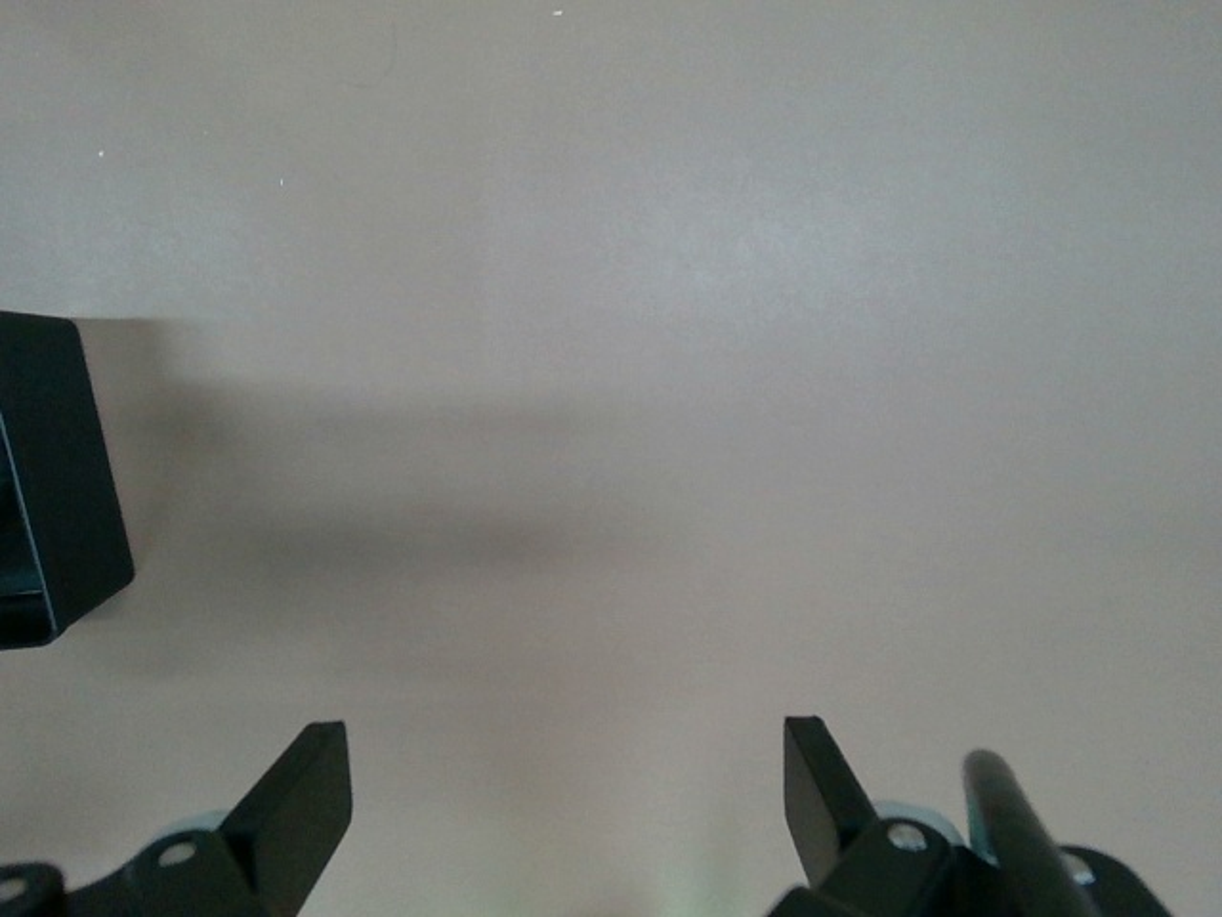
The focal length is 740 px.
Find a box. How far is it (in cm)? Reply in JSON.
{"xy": [48, 478], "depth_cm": 51.4}
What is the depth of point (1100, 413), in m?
0.58
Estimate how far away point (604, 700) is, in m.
0.64
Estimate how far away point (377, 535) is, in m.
0.61
